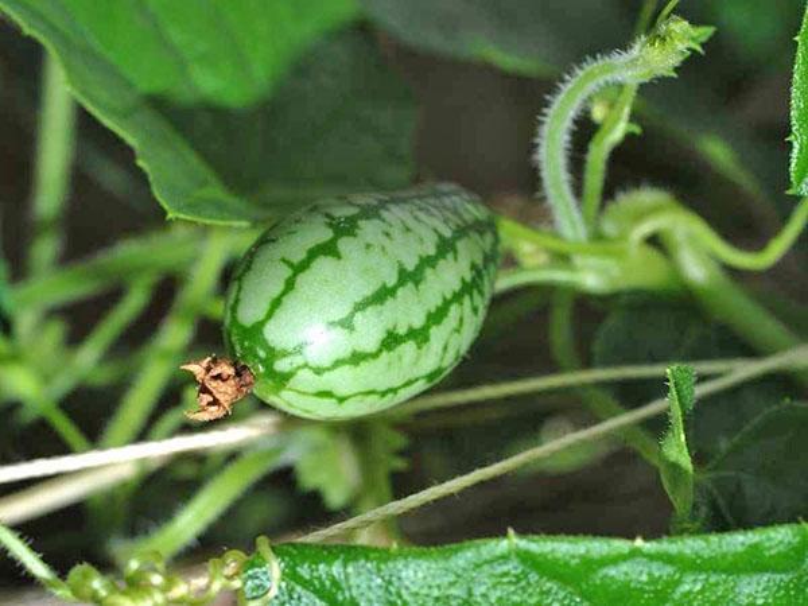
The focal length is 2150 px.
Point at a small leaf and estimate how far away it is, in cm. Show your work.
Location: (678, 442)
Edge pixels: (678, 520), (679, 366)
Size in the image = sqrt((679 - 678)**2 + (520 - 366)**2) = 154 px
Real size ~ 1.3 cm
Depth = focal length * real size / size in the image = 2150 * 1.3 / 154 = 18.1 cm
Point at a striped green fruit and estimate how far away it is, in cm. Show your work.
Location: (362, 300)
Edge pixels: (239, 360), (494, 230)
Size in the image = sqrt((494 - 239)**2 + (360 - 230)**2) = 286 px
Real size ~ 2.4 cm
Depth = focal length * real size / size in the image = 2150 * 2.4 / 286 = 18.0 cm
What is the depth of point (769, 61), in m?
0.26
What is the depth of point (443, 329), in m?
0.19
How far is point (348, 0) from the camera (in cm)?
24.8
